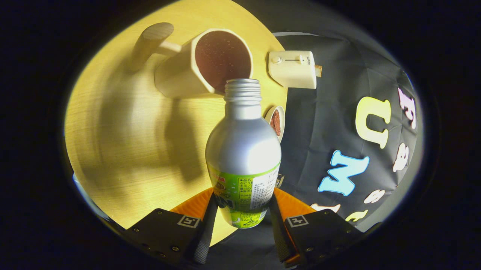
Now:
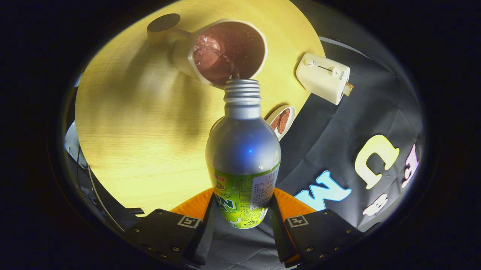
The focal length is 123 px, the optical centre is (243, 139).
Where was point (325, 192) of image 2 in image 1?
[346, 170]
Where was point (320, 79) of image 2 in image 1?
[292, 71]
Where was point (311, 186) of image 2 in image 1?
[329, 171]
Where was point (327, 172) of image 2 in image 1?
[337, 152]
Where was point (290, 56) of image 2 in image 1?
[258, 60]
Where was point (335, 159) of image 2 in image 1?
[337, 137]
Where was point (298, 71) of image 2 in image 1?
[270, 71]
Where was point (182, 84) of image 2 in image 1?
[175, 112]
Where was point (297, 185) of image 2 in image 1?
[316, 175]
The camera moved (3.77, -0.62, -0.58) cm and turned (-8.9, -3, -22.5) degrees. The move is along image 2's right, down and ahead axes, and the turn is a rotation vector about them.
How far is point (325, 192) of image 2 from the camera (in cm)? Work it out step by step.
Same point in image 1: (346, 170)
Lens distortion: too large to triangulate
Depth: about 54.9 cm
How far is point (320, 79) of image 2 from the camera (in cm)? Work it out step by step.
Same point in image 1: (292, 71)
Lens distortion: too large to triangulate
Depth: about 27.7 cm
